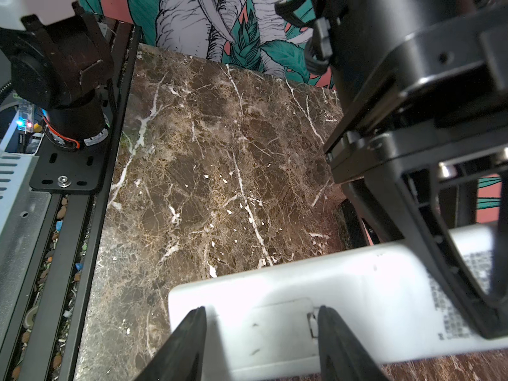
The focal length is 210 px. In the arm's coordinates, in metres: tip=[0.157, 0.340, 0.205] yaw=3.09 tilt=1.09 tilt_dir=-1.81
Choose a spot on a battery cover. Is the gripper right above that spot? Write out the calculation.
Battery cover: at (280, 327)
Spot straight below the gripper: (253, 322)
Gap right in the image ≈ 0.012 m
Gap up in the image ≈ -0.002 m
Image right, in the arm's axes = (cos(yaw), sin(yaw)) = (cos(3.09), sin(3.09)) = (-0.999, 0.052)
Image up, in the arm's axes = (-sin(yaw), cos(yaw)) = (-0.052, -0.999)
Move = gap right × image right + gap up × image up = 0.012 × (-0.999, 0.052) + (-0.002) × (-0.052, -0.999) = (-0.012, 0.003) m
Goal = tip + move = (0.157, 0.340) + (-0.012, 0.003) = (0.145, 0.343) m
Distance to move = √((-0.012)² + 0.003²) = 0.012 m
Lined up (within 0.02 m)? 0.012 < 0.02, so yes
